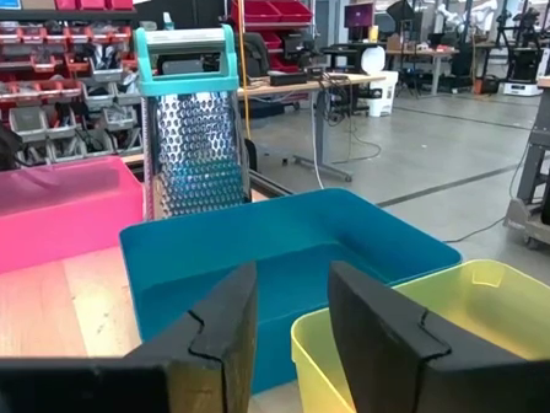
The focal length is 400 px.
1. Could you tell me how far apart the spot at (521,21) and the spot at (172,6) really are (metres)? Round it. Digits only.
4.32
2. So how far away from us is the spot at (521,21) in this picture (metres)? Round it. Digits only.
5.16
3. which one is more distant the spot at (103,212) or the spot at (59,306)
spot at (103,212)
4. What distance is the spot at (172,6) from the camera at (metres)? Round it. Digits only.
3.95
